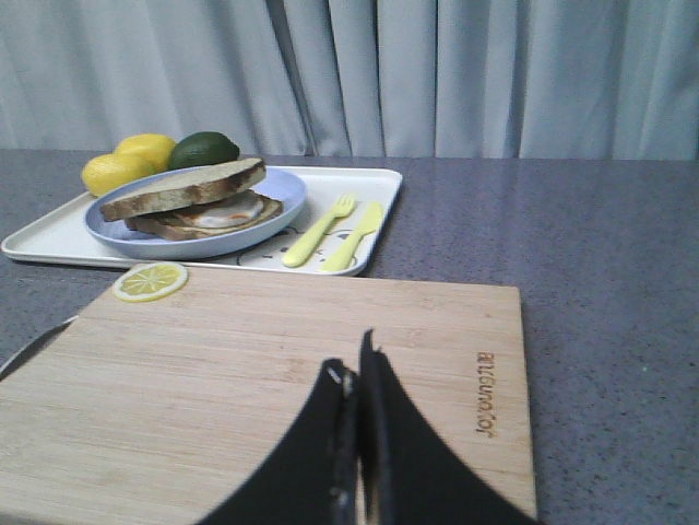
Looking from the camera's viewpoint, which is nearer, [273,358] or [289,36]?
[273,358]

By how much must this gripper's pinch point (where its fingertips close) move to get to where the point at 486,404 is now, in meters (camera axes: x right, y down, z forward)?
(0.073, 0.053, 0.180)

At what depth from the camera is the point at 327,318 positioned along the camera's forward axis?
0.38 metres

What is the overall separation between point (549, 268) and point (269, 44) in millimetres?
460

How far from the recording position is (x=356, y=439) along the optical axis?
9.4 cm

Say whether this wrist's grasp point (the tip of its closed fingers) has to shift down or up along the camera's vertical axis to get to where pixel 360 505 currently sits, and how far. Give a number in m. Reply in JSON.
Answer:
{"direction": "down", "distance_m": 0.066}

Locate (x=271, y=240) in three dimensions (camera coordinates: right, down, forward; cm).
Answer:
(-8.2, -1.1, 53.0)

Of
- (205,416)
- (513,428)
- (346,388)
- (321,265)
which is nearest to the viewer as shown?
(346,388)

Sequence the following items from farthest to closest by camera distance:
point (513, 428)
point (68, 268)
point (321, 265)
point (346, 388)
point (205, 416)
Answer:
point (68, 268), point (321, 265), point (205, 416), point (513, 428), point (346, 388)

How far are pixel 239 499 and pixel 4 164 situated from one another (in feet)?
3.33

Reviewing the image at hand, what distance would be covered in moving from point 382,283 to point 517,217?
20.7 cm

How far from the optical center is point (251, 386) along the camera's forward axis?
32.5 centimetres

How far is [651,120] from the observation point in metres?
0.64

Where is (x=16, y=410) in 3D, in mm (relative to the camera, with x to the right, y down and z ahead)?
(-202, 95, 323)

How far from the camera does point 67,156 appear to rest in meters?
0.90

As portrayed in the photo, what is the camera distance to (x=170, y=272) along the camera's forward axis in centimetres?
45.0

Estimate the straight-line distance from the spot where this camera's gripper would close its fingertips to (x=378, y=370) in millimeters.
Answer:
16

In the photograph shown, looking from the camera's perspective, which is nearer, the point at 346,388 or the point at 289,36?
the point at 346,388

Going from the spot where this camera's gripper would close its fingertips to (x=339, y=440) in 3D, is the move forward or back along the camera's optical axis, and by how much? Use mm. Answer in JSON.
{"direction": "back", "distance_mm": 36}

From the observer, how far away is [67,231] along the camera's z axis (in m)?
0.60

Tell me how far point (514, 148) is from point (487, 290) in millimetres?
368

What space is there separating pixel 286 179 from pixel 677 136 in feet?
1.53

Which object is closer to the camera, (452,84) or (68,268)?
(68,268)

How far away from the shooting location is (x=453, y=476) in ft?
0.23

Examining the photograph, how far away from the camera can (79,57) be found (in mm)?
814

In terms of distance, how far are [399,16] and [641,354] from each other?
46.5 cm

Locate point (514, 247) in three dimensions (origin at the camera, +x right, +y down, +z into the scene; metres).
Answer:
(0.148, -0.003, 0.491)
